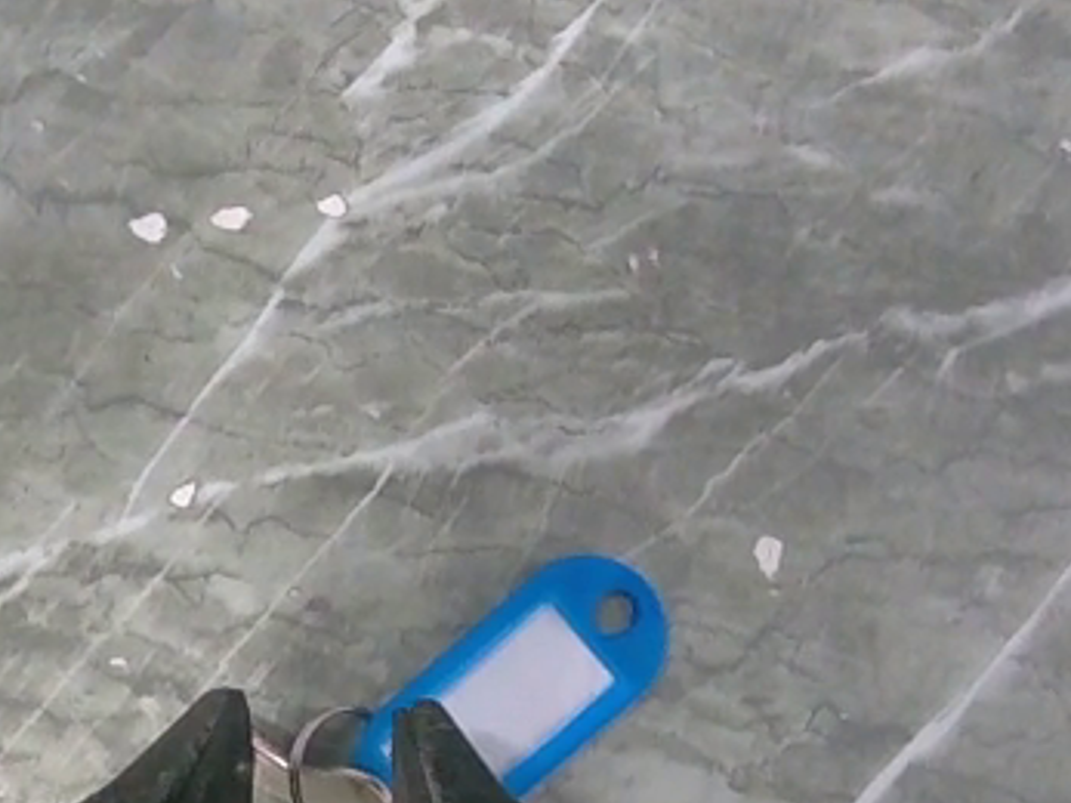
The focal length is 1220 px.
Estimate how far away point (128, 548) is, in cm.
16.4
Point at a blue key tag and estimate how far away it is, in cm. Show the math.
Pixel: (572, 647)
Edge pixels: (468, 634), (573, 755)
Apparent size = sqrt((573 - 468)^2 + (755 - 634)^2) = 160 px
Actual size ≈ 2.2 cm
Depth = focal length * actual size / apparent size = 1220 * 2.2 / 160 = 16.8 cm
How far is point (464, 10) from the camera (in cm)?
15.6
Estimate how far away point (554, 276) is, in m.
0.160
